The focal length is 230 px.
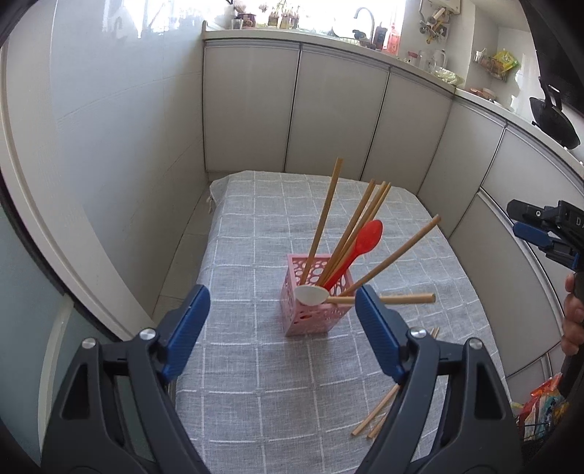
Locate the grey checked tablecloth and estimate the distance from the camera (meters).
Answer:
[255,383], 0.226 meters

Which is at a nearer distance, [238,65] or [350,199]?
[350,199]

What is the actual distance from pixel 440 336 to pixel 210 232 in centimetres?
48.5

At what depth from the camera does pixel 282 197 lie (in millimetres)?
516

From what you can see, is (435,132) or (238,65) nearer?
(238,65)

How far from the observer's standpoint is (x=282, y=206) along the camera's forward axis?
1.617 ft

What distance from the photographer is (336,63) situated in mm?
683

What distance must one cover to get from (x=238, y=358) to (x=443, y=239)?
0.547 meters

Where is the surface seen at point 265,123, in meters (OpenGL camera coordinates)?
(-0.070, 0.453, -0.860)

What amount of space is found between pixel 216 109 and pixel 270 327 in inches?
33.62

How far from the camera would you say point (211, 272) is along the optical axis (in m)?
0.339

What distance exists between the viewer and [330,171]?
102.3 centimetres

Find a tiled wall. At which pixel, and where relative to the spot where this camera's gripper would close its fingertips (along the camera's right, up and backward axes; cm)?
(109, 146), offset (-32.7, 19.7, -17.7)

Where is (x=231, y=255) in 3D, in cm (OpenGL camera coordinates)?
(-8.7, -4.0, -37.2)

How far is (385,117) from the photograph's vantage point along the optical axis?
2.709ft

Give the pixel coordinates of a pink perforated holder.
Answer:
[315,310]

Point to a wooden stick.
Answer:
[408, 299]

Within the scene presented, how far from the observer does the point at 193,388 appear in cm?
20.6

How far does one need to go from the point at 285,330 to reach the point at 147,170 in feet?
1.614

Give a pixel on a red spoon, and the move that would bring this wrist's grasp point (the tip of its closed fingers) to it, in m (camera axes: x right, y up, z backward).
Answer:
(365,244), offset (0.093, 0.020, -0.109)

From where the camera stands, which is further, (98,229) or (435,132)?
(435,132)

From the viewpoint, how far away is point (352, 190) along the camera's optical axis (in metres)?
0.572
